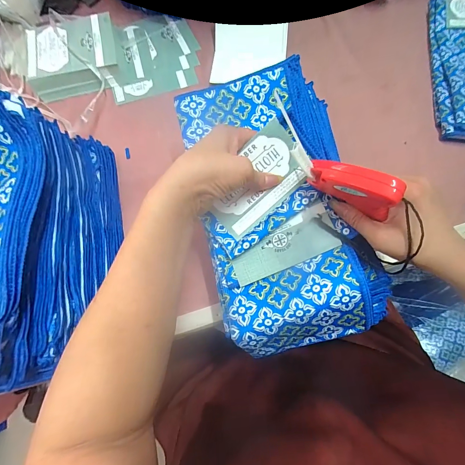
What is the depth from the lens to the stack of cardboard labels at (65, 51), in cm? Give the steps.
Opposite edges: (26, 56), (117, 56)
Actual span across the line of sight ≈ 16.0 cm
Apparent span = 117 - 26 = 91 px
Focal length ≈ 280 px
Distance from the camera = focal length · actual span / apparent span = 280 · 16.0 / 91 = 49.2 cm
